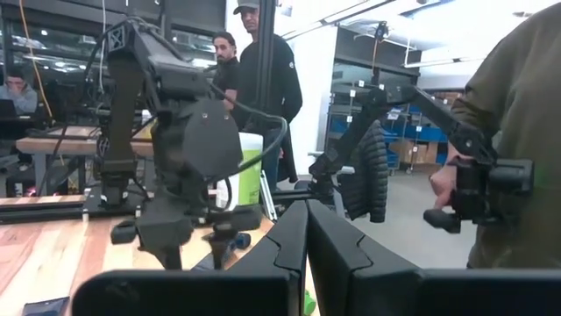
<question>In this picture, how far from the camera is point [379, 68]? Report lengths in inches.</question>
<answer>In camera coordinates, point [379, 68] has a depth of 180.7 inches.</answer>
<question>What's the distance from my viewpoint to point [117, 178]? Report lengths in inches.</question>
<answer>From the viewpoint of this photo, point [117, 178] is 26.2 inches away.</answer>
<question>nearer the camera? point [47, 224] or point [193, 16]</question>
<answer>In this photo, of point [47, 224] and point [193, 16], the one closer to the camera is point [47, 224].</answer>
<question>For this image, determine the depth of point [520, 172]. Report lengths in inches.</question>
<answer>The camera is separated from point [520, 172] by 16.2 inches.</answer>
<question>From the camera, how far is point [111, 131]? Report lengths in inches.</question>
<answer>The distance from the camera to point [111, 131] is 22.8 inches.</answer>
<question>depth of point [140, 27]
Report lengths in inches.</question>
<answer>Along the camera's viewing axis, point [140, 27] is 16.6 inches out.</answer>
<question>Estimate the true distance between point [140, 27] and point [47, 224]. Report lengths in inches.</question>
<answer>distance from point [140, 27] to point [47, 224] is roughly 19.0 inches</answer>
